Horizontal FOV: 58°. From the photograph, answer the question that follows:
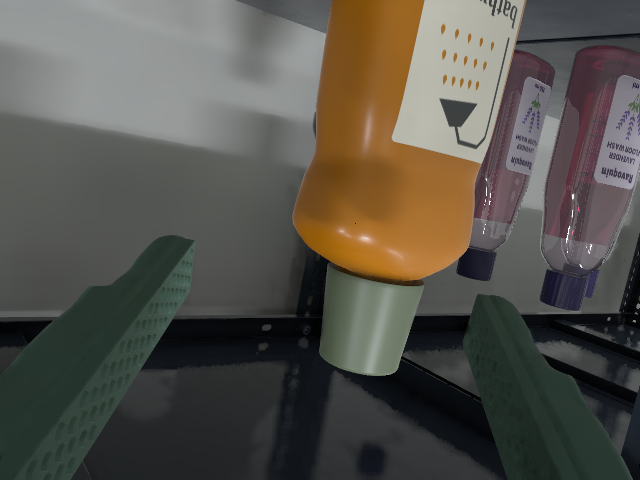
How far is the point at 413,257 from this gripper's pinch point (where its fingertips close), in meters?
0.071

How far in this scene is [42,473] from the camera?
0.284 feet

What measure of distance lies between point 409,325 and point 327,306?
0.036 metres

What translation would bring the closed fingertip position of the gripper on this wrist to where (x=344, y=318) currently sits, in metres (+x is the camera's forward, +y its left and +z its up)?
(0.073, -0.007, -0.018)

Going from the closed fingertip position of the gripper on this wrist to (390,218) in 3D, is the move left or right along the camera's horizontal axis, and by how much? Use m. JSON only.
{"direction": "right", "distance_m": 0.023}

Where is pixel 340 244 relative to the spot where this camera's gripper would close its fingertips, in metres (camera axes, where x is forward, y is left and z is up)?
(0.050, -0.004, 0.013)

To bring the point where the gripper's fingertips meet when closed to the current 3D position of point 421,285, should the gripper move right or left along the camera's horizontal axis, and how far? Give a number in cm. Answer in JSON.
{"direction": "right", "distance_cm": 4.0}

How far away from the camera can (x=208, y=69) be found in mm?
675

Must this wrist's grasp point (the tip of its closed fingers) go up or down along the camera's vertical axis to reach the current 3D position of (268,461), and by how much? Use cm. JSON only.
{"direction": "down", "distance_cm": 15.8}

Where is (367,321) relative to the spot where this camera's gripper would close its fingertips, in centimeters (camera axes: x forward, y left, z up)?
(6.9, -1.6, -1.8)

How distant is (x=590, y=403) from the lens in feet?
2.427

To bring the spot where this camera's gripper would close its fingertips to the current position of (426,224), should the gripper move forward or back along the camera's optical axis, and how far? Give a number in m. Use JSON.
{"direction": "forward", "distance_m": 0.061}

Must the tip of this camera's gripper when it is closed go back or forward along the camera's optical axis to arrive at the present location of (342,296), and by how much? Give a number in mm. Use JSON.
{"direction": "forward", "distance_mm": 72}

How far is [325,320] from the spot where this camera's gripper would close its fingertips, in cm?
8.5

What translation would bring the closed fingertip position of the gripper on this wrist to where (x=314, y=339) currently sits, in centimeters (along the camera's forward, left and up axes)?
(61.9, 1.1, -12.0)

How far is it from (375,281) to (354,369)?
0.039 metres

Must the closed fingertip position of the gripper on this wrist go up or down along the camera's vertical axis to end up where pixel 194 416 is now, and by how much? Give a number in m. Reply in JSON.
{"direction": "down", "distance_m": 0.138}

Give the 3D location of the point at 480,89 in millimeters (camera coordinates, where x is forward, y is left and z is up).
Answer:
(232, -64, 60)

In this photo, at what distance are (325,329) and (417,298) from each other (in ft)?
0.137

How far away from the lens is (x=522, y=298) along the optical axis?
45.81 inches
